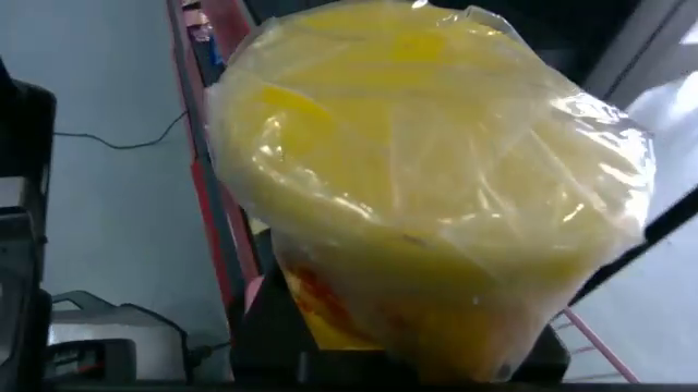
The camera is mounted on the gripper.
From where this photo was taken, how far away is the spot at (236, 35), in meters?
0.274m
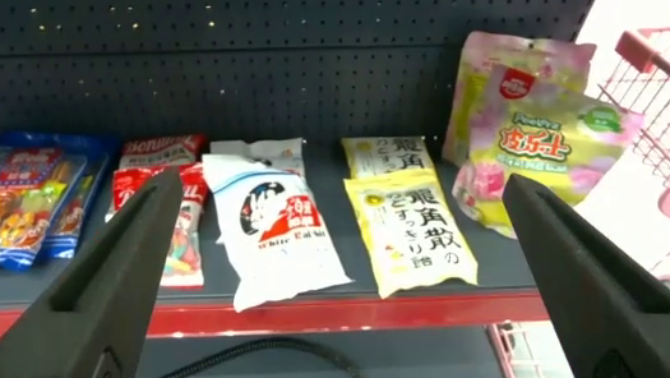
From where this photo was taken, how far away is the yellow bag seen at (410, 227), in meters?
0.510m
